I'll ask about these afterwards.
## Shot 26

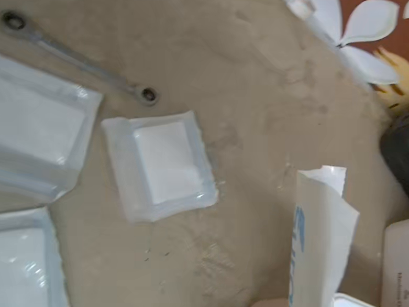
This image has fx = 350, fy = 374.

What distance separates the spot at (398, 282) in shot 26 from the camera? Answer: 41.6 cm
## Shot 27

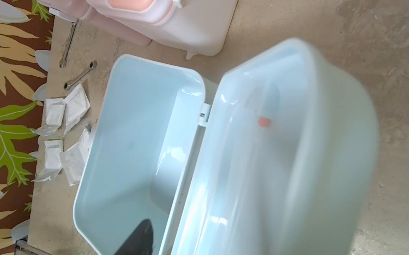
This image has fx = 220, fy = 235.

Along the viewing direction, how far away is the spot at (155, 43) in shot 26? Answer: 43.0 cm
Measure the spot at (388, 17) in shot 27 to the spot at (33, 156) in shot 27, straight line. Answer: 91.7 cm
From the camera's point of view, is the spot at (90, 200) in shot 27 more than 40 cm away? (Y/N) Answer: N
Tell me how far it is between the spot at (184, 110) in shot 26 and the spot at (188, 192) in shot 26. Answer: 9.0 cm
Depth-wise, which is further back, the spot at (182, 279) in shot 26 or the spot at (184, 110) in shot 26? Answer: The spot at (184, 110) in shot 26
